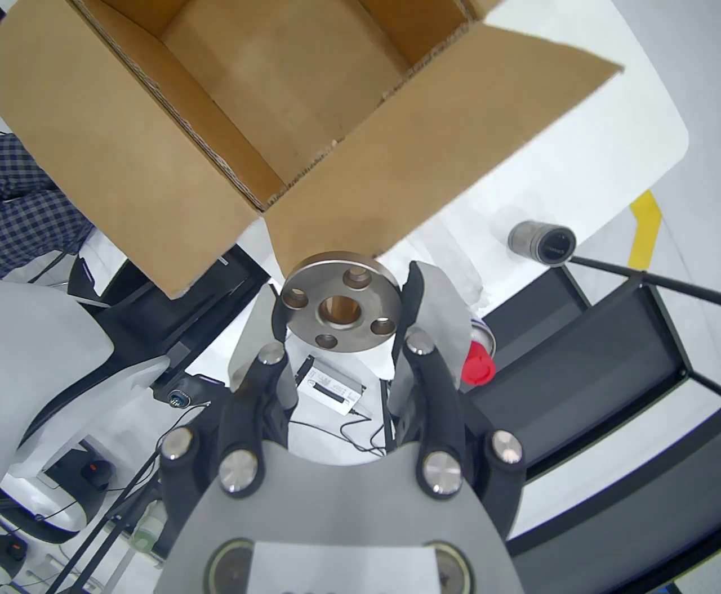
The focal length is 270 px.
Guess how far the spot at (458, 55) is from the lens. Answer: 7.2 inches, roughly.
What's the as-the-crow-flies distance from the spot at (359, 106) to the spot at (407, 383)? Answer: It's about 14.6 inches.
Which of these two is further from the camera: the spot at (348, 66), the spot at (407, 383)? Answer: The more distant is the spot at (348, 66).
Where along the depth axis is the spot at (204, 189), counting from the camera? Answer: It's 9.4 inches away.
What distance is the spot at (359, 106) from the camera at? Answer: The depth is 13.5 inches.
